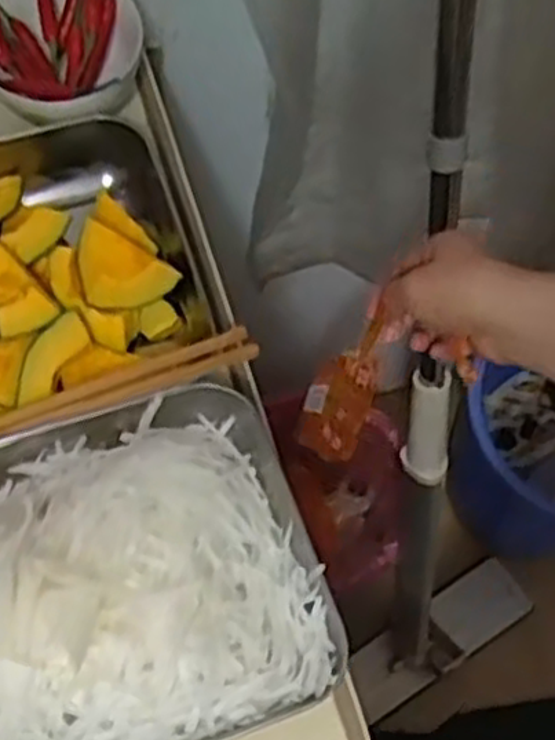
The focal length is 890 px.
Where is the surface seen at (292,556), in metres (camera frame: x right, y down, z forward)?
(0.009, 0.105, 0.494)

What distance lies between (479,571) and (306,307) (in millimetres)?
526

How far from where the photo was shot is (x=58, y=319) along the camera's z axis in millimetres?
540

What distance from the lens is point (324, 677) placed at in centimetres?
45.8

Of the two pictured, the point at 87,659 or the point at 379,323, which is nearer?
the point at 87,659

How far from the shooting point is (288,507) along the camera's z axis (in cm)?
50.6

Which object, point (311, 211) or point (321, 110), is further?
point (311, 211)

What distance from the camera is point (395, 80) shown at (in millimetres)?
844

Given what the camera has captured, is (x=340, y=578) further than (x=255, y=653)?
Yes

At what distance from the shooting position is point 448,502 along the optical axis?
4.454 ft

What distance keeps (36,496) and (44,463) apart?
0.021 meters

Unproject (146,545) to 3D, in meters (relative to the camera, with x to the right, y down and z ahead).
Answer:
(-0.070, 0.094, 0.468)

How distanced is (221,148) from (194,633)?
0.547m

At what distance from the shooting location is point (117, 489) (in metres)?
0.474

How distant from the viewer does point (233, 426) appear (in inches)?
21.68

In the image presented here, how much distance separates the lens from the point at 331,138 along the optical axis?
0.895 m

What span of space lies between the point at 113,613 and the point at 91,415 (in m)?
0.123

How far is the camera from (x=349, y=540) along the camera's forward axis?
1.246 meters

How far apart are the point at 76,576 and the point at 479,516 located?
1.018 m

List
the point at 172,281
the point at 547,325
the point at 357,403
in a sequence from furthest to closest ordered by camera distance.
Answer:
1. the point at 357,403
2. the point at 172,281
3. the point at 547,325

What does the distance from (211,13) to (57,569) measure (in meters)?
0.477

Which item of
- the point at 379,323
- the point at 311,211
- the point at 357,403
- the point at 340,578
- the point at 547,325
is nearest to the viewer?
the point at 547,325

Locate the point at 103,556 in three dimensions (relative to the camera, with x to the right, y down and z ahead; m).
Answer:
(-0.091, 0.097, 0.456)
